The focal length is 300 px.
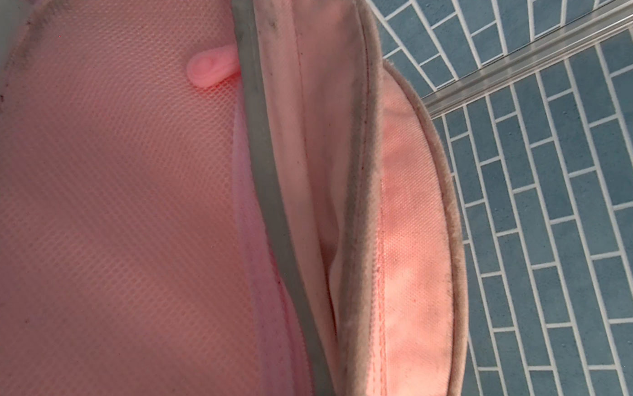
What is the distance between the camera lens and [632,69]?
1.414 feet

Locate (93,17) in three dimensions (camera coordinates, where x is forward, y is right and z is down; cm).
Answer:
(18.0, -11.1, -8.4)

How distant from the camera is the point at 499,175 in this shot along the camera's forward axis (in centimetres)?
53.0

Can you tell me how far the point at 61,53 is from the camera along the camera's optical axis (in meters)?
0.173

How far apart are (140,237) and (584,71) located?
25.11 inches

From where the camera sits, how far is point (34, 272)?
12.5cm

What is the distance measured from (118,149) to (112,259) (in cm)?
4.6

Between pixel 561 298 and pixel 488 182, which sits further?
pixel 488 182

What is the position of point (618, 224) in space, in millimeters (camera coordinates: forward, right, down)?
(413, 458, 36)

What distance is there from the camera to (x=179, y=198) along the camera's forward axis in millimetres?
126

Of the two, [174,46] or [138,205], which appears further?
[174,46]

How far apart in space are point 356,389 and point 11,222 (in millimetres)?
153

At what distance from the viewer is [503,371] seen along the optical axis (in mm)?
482

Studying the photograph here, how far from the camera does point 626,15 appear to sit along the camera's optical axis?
43.0cm

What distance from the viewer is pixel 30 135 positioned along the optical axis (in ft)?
0.514

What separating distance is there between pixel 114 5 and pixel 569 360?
0.657 meters

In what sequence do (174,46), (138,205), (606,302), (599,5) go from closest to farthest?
1. (138,205)
2. (174,46)
3. (606,302)
4. (599,5)

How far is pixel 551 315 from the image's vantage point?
0.450 m

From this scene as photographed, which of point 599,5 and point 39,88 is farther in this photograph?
point 599,5

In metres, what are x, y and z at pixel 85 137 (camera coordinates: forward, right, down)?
(0.149, -0.099, -0.023)

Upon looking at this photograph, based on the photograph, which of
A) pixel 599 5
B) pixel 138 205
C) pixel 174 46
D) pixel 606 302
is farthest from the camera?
pixel 599 5

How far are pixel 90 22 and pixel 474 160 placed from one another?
0.564 m

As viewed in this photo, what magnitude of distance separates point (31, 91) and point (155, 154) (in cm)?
8.1
